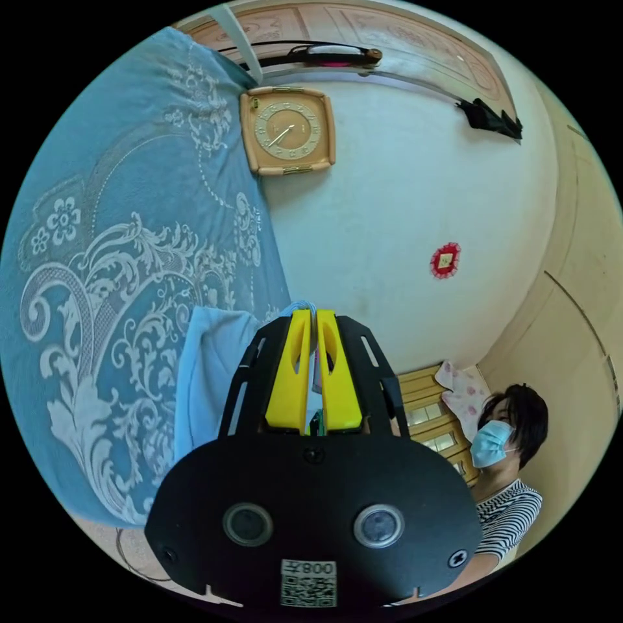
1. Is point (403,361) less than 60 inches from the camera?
no
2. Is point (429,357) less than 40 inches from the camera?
no
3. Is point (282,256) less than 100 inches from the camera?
yes
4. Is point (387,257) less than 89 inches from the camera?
yes
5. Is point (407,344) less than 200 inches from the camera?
yes
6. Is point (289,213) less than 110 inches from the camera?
yes
